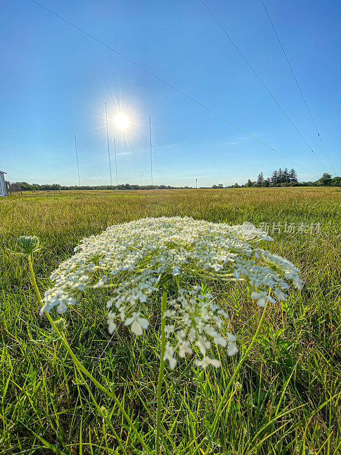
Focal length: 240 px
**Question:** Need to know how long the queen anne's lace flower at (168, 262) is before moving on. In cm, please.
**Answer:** 10.6 centimetres

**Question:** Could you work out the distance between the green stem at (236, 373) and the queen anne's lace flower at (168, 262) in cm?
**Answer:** 5.1 centimetres

